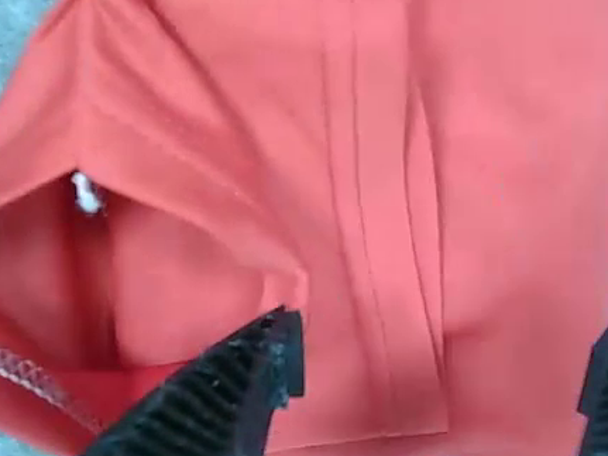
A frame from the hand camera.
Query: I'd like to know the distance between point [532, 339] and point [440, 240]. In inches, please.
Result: Approximately 1.4 inches.
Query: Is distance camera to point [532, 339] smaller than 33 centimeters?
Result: Yes.
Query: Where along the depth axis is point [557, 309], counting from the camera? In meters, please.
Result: Approximately 0.160 meters.
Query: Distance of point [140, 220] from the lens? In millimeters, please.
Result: Approximately 156 millimeters.
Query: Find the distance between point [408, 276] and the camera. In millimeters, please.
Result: Approximately 156 millimeters.
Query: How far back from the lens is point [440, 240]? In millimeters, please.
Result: Approximately 157 millimeters.
